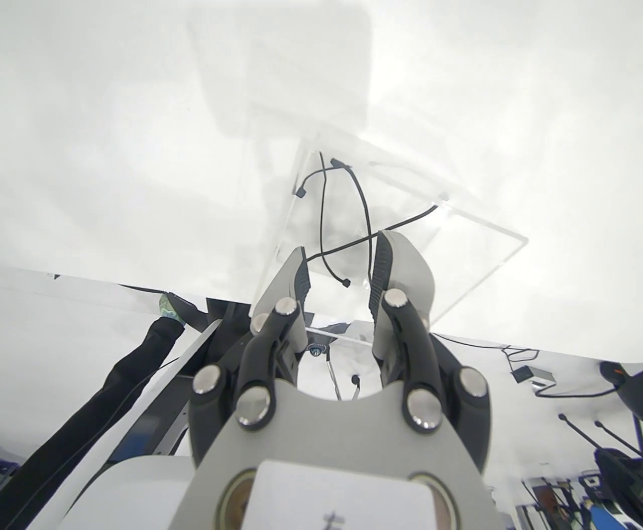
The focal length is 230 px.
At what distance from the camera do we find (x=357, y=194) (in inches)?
4.83

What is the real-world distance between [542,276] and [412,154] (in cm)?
13.4

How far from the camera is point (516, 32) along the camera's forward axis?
8.4 cm

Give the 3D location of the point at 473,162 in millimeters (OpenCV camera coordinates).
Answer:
(67, -43, 112)

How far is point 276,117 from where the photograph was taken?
0.331ft

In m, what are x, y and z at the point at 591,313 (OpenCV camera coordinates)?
(0.203, 0.053, 0.181)

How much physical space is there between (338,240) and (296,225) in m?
0.027

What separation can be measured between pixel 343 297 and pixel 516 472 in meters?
4.490

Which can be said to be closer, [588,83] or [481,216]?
[588,83]

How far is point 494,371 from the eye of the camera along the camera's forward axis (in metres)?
1.637

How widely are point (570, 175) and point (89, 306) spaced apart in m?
1.878

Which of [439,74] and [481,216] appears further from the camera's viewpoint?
[481,216]

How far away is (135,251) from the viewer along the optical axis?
0.145 m

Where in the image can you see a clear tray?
[467,251]

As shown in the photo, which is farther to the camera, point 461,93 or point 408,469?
point 461,93

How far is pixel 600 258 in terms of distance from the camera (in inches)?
5.81

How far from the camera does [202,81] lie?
3.68 inches

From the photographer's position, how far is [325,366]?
1.557 meters
